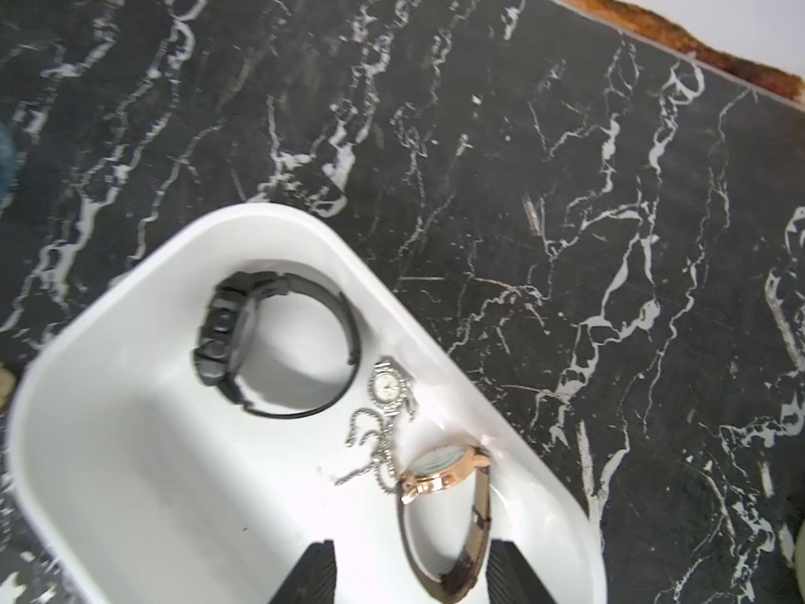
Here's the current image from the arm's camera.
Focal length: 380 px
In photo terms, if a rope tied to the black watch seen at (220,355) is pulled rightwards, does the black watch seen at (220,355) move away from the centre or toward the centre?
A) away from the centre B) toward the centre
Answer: B
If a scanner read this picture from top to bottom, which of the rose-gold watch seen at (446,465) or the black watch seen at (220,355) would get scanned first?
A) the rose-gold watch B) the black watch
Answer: B
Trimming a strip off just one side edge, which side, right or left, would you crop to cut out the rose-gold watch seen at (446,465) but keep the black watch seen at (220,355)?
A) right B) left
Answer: A
